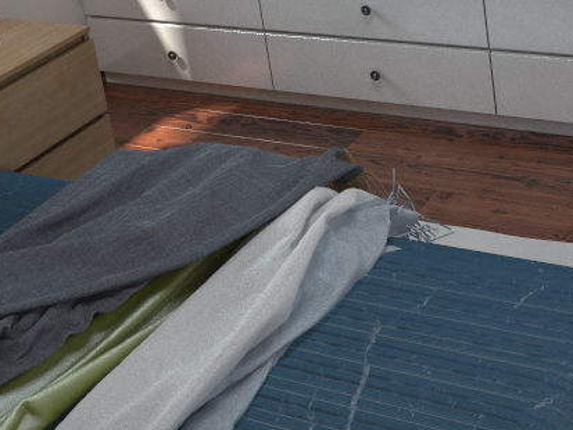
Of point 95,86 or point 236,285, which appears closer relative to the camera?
point 236,285

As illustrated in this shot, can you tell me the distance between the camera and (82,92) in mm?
3392

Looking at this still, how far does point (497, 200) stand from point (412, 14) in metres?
0.63

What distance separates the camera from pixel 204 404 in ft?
7.21

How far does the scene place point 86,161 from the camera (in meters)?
3.46

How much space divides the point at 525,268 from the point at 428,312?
0.73 feet

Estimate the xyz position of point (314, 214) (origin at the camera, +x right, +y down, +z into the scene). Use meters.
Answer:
(0.06, 0.00, 2.54)

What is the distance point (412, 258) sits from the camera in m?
2.49

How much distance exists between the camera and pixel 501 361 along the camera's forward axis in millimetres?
2171

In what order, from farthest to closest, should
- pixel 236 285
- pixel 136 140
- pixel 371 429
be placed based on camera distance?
pixel 136 140 → pixel 236 285 → pixel 371 429

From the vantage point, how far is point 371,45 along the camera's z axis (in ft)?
11.9

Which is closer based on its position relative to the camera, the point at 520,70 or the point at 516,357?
the point at 516,357

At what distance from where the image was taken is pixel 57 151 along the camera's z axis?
3357mm

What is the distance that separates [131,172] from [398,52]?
1.17m

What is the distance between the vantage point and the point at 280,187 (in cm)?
259

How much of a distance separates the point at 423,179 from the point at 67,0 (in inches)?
59.3

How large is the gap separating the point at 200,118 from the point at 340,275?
168 cm

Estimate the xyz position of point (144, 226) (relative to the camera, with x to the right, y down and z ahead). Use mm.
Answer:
(-271, 17, 2460)

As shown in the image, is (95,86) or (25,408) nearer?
(25,408)

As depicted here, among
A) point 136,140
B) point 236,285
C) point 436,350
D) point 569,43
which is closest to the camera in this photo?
point 436,350

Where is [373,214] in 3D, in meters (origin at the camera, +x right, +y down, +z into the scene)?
(0.18, 0.00, 2.58)

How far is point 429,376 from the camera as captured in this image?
217 centimetres

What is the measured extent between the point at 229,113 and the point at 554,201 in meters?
1.23
